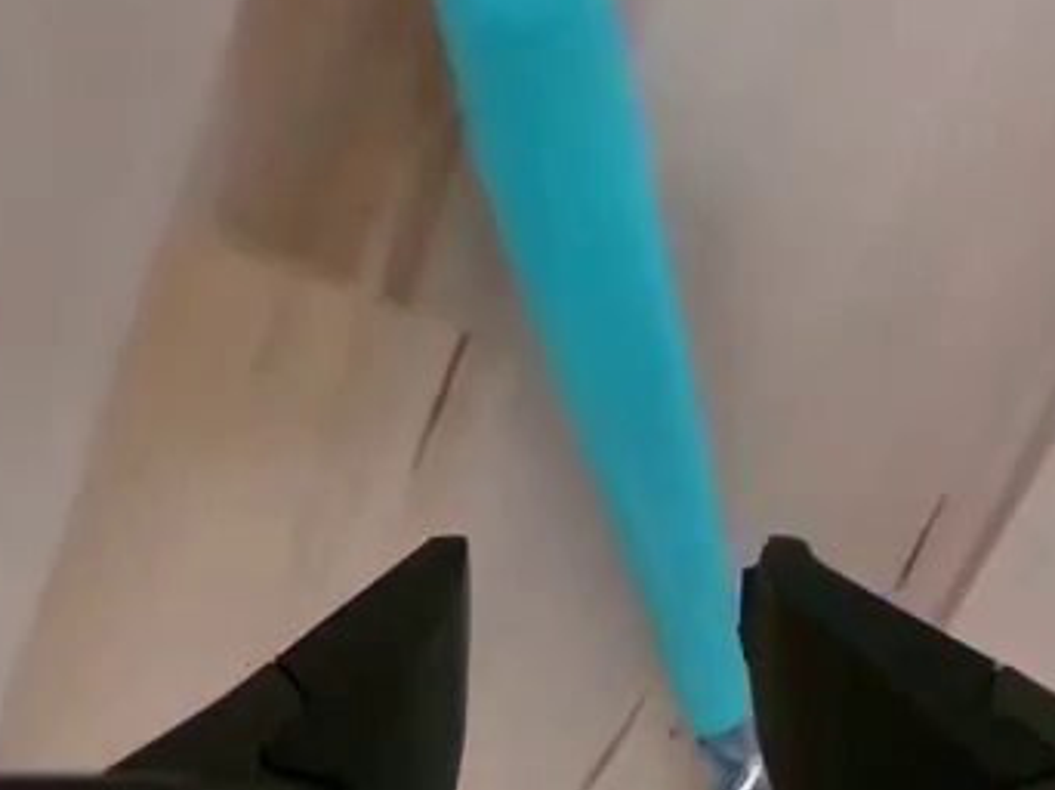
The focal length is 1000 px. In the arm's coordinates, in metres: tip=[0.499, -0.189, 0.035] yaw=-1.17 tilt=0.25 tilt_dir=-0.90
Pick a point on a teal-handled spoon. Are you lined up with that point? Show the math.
Teal-handled spoon: at (584, 285)
Where the gripper would land: (494, 449)
Offset right in the picture ≈ 0.005 m
Offset up in the picture ≈ 0.028 m
Picture right, in the arm's axes = (cos(yaw), sin(yaw)) = (cos(-1.17), sin(-1.17)) = (0.390, -0.921)
Picture up, in the arm's axes = (-sin(yaw), cos(yaw)) = (0.921, 0.390)
Move = offset right × picture right + offset up × picture up = 0.005 × (0.390, -0.921) + 0.028 × (0.921, 0.390) = (0.028, 0.006) m
Target = tip + move = (0.499, -0.189) + (0.028, 0.006) = (0.527, -0.183) m
Length of the move = √(0.028² + 0.006²) = 0.029 m
Lined up (within 0.02 m)? 0.029 ≥ 0.02, so no
